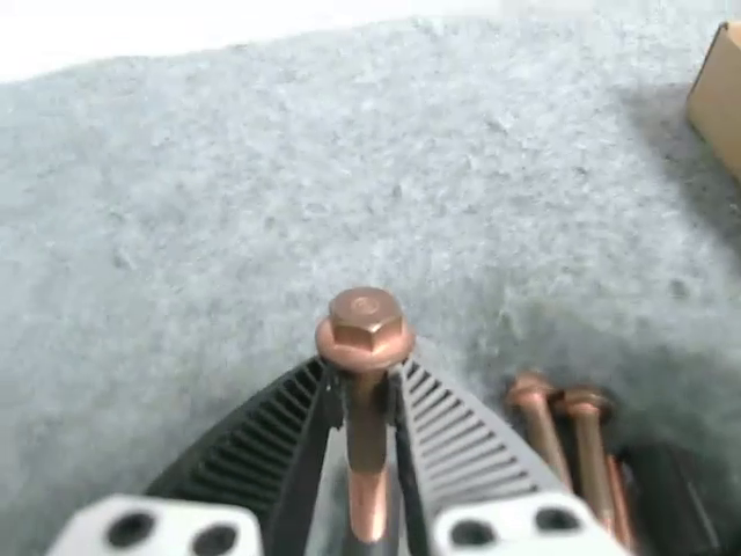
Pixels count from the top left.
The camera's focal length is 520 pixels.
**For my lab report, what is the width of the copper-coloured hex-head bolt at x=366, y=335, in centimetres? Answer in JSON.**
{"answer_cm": 1.9}

